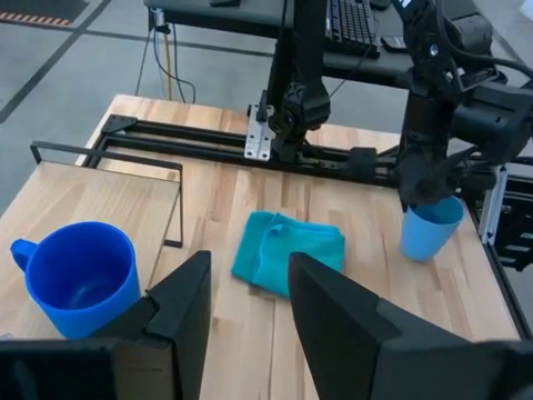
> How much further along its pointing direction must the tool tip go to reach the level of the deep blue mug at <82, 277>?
roughly 20.7 cm
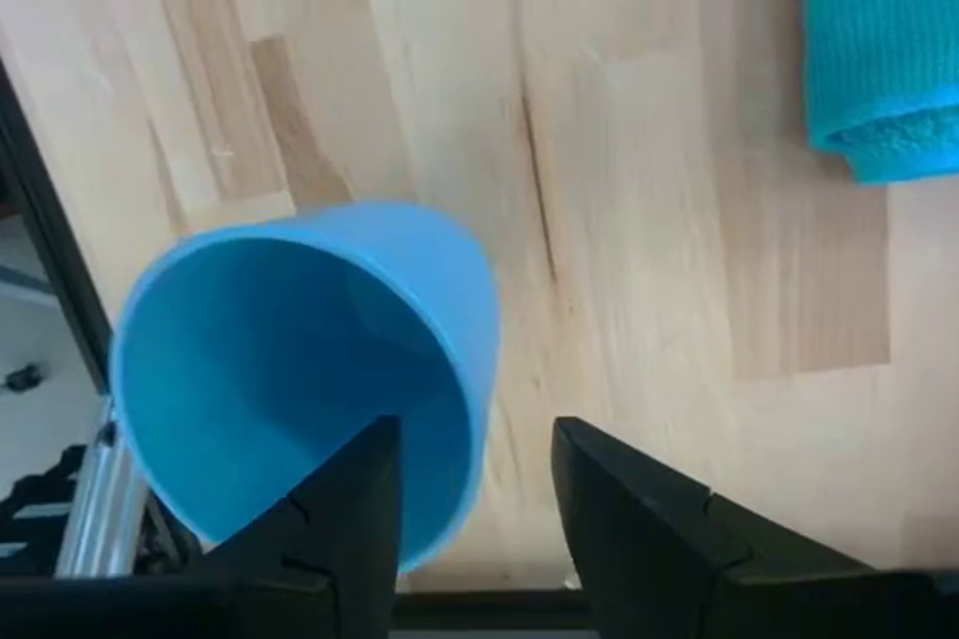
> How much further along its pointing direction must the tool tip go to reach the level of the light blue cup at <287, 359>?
roughly 5.8 cm
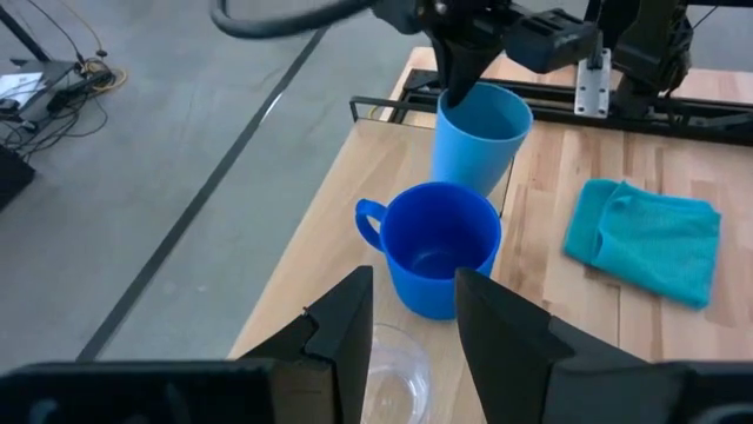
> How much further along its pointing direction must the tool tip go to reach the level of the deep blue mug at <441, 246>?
roughly 21.5 cm
